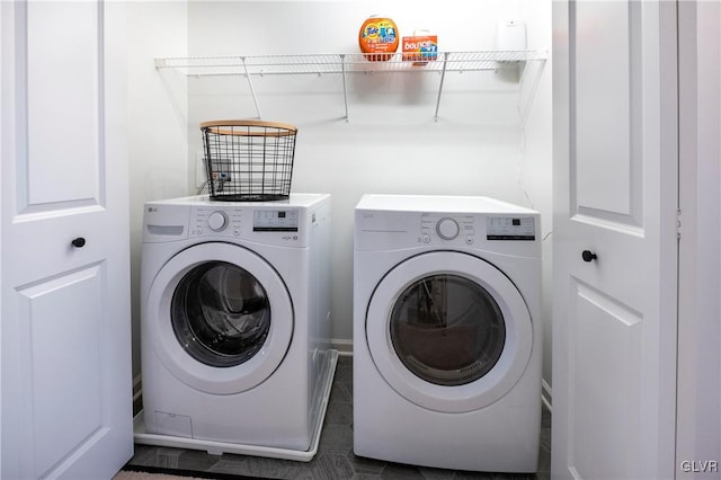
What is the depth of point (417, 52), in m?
1.83
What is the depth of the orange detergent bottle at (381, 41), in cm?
183.6
